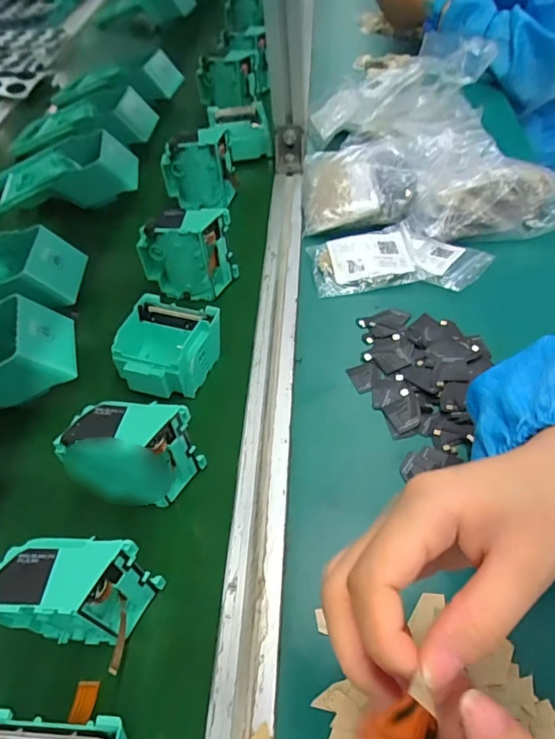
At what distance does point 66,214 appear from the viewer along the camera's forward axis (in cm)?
62.5

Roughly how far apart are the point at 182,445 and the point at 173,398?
0.294 ft

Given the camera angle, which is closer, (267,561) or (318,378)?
(267,561)

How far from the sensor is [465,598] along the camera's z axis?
14.6 centimetres

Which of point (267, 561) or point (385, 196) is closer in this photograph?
point (267, 561)

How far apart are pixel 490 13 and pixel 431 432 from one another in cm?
79.4

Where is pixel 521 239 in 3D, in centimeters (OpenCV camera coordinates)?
(26.9, -13.7, 52.8)

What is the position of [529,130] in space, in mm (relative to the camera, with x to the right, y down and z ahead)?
(456, -419, 899)

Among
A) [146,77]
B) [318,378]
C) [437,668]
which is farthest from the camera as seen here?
[146,77]

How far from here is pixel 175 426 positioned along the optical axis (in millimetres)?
314

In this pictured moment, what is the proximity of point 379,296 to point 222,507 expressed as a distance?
260 mm

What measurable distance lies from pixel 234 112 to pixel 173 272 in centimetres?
31.8

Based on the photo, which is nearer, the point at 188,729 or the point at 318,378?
the point at 188,729

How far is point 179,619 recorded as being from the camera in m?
0.298

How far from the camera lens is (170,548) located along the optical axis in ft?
1.057

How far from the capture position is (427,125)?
66.0 cm

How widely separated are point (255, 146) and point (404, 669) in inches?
26.09

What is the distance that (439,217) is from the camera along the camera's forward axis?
1.702 feet

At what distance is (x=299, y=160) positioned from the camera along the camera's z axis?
2.114ft

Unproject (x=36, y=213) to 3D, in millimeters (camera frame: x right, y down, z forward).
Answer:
(-278, -174, 623)

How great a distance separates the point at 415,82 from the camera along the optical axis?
67.4 centimetres

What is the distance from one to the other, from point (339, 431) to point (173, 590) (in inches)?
6.64

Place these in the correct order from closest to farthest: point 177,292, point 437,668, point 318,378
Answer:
point 437,668 → point 318,378 → point 177,292
